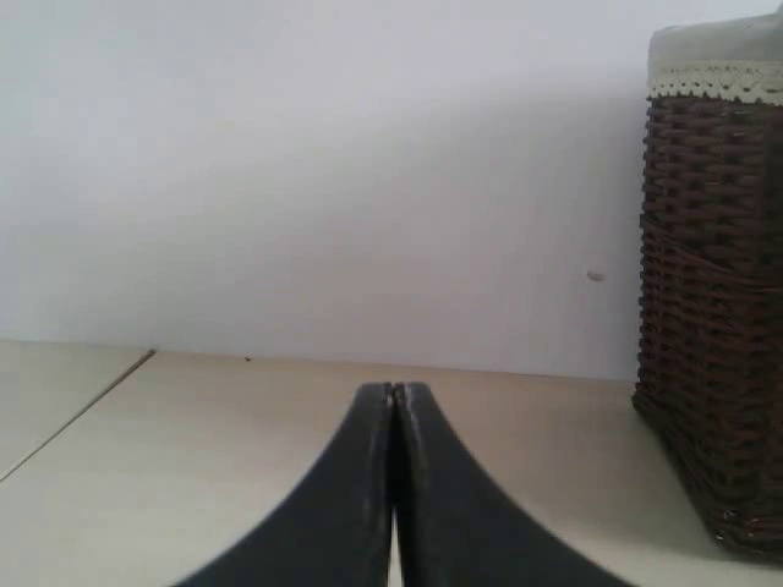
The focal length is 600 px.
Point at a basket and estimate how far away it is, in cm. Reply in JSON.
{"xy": [707, 394], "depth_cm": 44.1}
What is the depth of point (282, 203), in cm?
65.1
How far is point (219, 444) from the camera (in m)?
0.55
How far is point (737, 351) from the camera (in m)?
0.40
